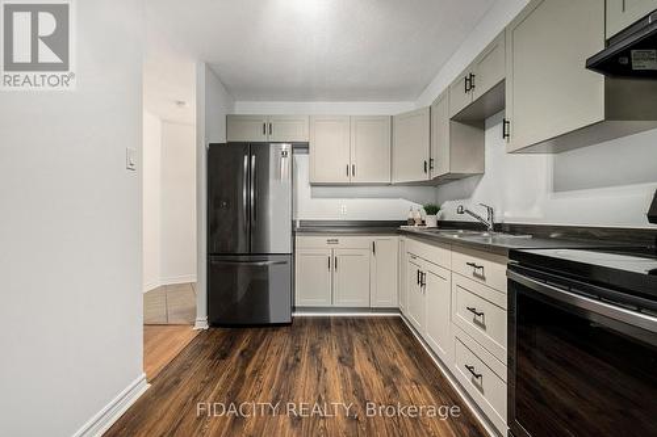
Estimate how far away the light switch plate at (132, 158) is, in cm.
170.8
